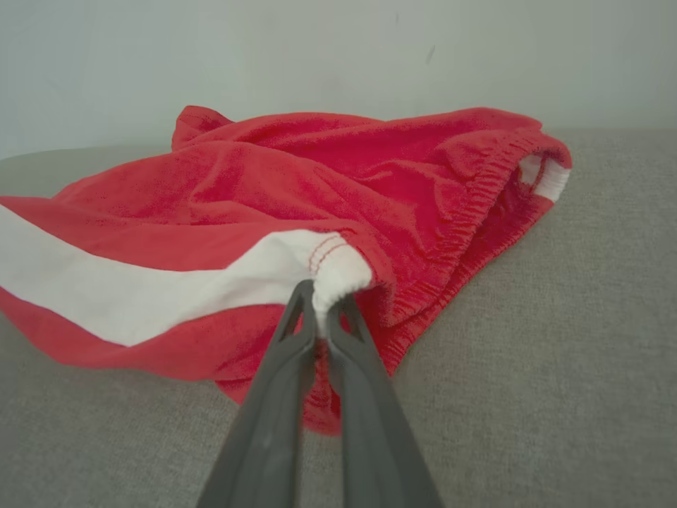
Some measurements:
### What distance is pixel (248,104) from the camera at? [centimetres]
45.0 cm

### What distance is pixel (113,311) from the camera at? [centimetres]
14.4 cm

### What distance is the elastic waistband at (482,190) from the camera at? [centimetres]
15.5 cm

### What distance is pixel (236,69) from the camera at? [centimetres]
41.6 cm

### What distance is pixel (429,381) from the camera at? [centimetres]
13.7 cm

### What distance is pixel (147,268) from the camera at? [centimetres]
15.0 cm

